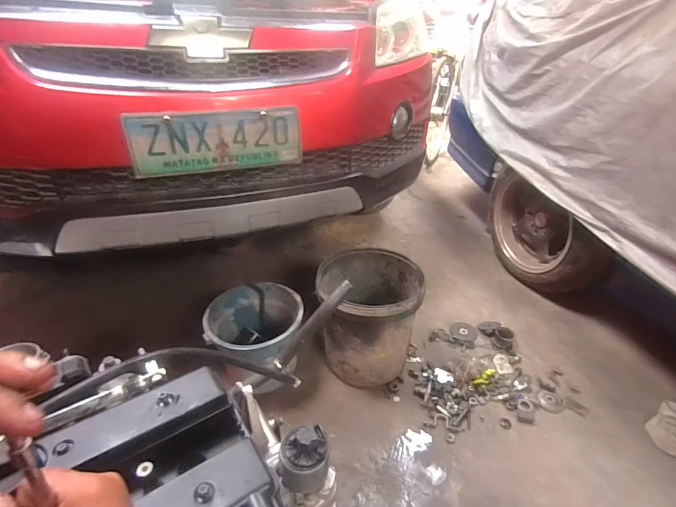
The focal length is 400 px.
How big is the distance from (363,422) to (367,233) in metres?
1.155

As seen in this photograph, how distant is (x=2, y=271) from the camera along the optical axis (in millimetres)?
1551

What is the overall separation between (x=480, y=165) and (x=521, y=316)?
79.7cm

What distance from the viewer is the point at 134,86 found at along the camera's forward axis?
36.15 inches

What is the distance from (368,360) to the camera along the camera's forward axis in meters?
1.119

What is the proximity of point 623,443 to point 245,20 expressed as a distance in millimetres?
1444

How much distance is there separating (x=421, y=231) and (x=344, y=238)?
1.324ft

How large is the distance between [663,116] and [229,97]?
3.828ft

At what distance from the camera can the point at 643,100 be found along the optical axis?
3.580ft

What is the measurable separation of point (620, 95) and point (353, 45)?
0.823 metres

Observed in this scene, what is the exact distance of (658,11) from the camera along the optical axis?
1110 mm

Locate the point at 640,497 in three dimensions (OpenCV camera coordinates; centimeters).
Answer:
(73.5, 59.4, 92.0)

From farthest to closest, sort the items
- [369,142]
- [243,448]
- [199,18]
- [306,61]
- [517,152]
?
[517,152], [369,142], [306,61], [199,18], [243,448]

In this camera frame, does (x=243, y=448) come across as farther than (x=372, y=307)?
No

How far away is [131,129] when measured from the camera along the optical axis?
901 mm

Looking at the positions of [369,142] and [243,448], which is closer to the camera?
[243,448]

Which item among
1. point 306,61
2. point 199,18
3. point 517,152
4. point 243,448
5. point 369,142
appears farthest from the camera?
point 517,152

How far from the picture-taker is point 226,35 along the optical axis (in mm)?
935

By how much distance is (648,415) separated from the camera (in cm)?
105.9

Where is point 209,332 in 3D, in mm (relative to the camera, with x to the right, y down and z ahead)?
(-342, 211, 1095)

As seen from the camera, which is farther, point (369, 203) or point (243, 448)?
point (369, 203)

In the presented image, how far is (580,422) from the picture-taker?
1068 mm

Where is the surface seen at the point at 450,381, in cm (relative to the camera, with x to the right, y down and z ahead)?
(35.1, 39.6, 121.1)
